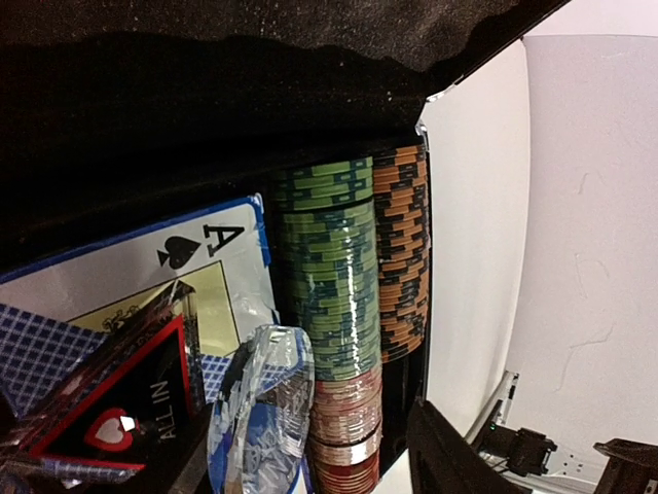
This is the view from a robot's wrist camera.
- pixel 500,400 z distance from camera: 0.63 m
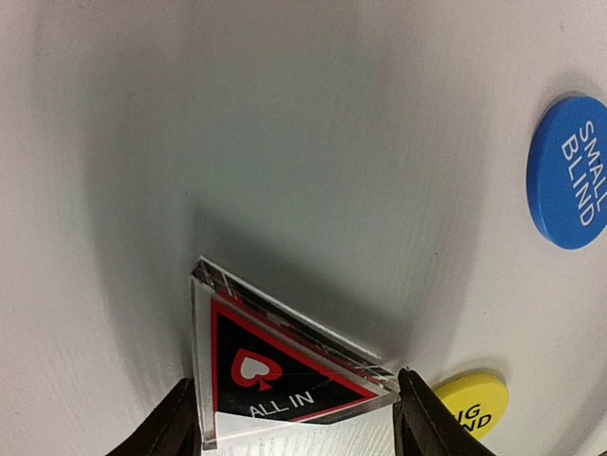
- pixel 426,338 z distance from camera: 0.09 m
